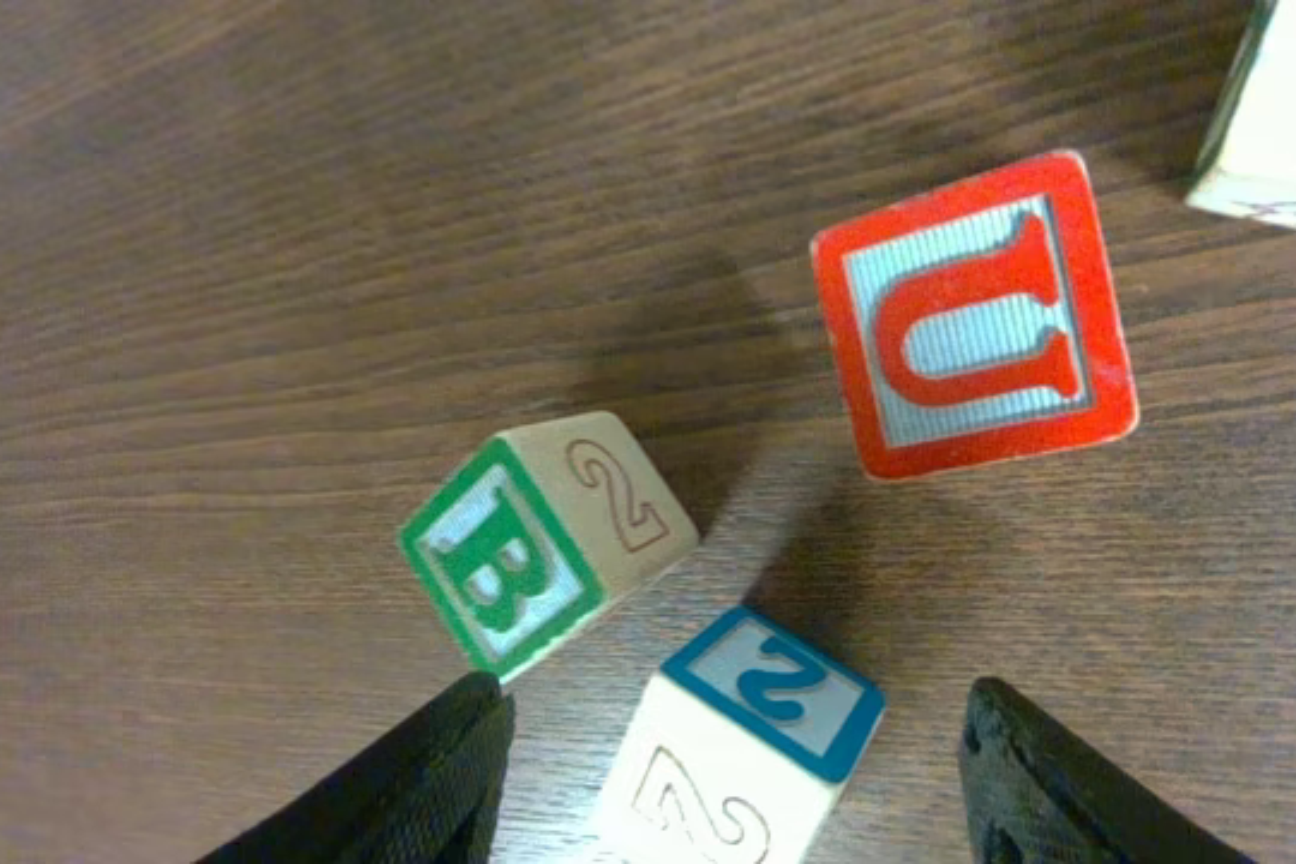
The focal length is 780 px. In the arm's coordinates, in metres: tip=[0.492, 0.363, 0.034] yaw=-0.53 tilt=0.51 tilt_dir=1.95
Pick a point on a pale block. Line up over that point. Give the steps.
Pale block: pixel (754, 721)
Spot straight below the gripper: (825, 613)
Error right in the picture ≈ -0.001 m
Error up in the picture ≈ -0.006 m
Picture right, in the arm's axes = (cos(yaw), sin(yaw)) = (cos(-0.53), sin(-0.53)) = (0.863, -0.506)
Picture up, in the arm's axes = (-sin(yaw), cos(yaw)) = (0.506, 0.863)
Move = error right × picture right + error up × picture up = -0.001 × (0.863, -0.506) + (-0.006) × (0.506, 0.863) = (-0.004, -0.005) m
Goal = tip + move = (0.492, 0.363) + (-0.004, -0.005) = (0.488, 0.358) m
Length of the move = √((-0.004)² + (-0.005)²) = 0.006 m
Lined up before moving (within 0.02 m)? 0.006 < 0.02, so yes
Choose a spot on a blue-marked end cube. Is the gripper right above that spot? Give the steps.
Blue-marked end cube: pixel (754, 673)
Spot straight below the gripper: (825, 613)
Error right in the picture ≈ -0.005 m
Error up in the picture ≈ -0.004 m
Picture right, in the arm's axes = (cos(yaw), sin(yaw)) = (cos(-0.53), sin(-0.53)) = (0.863, -0.506)
Picture up, in the arm's axes = (-sin(yaw), cos(yaw)) = (0.506, 0.863)
Move = error right × picture right + error up × picture up = -0.005 × (0.863, -0.506) + (-0.004) × (0.506, 0.863) = (-0.006, -0.001) m
Goal = tip + move = (0.492, 0.363) + (-0.006, -0.001) = (0.486, 0.362) m
Length of the move = √((-0.006)² + (-0.001)²) = 0.006 m
Lined up (within 0.02 m)? 0.006 < 0.02, so yes
